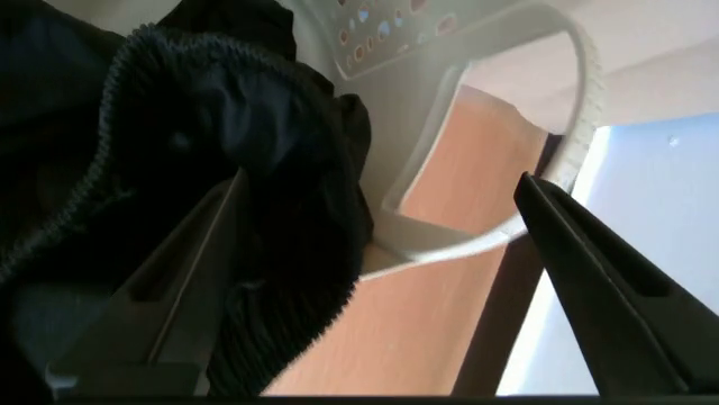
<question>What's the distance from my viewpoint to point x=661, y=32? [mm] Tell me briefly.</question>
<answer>Depth: 341 mm.</answer>
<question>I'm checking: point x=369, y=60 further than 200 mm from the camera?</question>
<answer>yes</answer>
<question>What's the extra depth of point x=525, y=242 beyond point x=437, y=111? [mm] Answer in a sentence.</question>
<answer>My estimate is 313 mm.</answer>
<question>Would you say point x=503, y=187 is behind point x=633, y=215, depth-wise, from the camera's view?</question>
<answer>yes</answer>
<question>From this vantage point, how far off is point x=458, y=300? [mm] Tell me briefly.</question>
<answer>603 mm.</answer>
